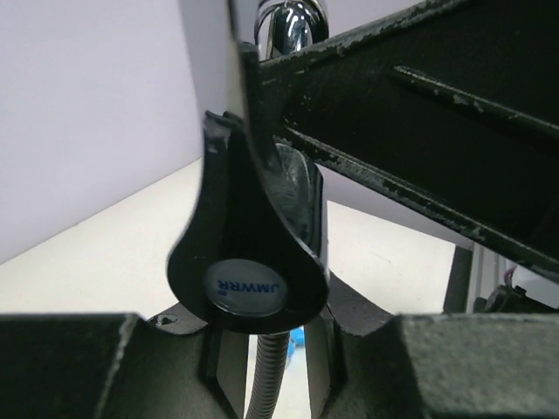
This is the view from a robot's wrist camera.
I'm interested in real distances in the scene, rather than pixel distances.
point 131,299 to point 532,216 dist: 584 mm
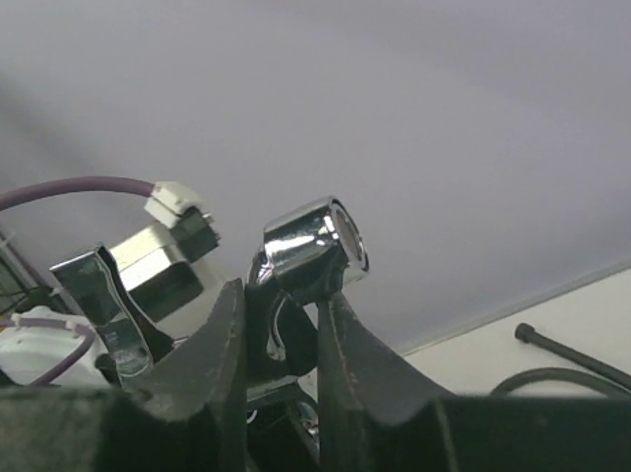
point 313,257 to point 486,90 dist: 591 mm
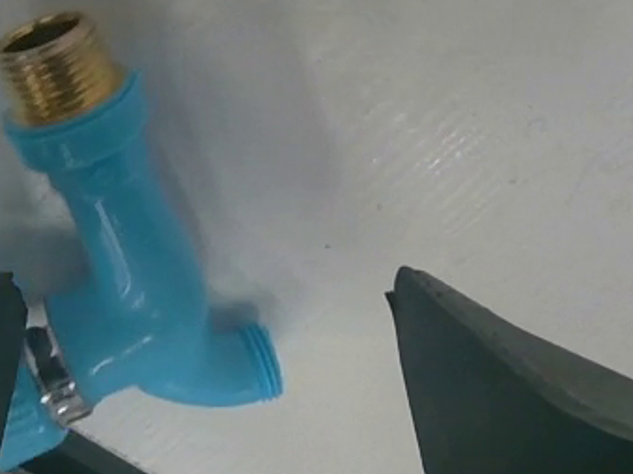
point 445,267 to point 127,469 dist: 109 mm
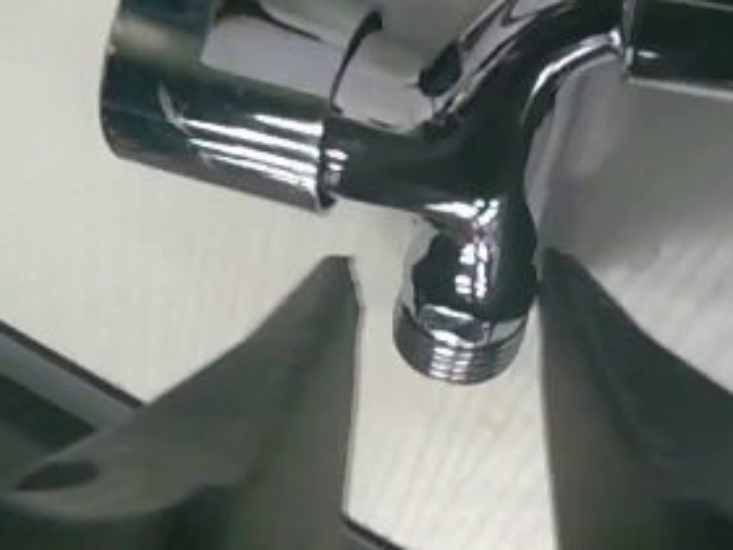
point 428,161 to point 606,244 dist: 37 mm
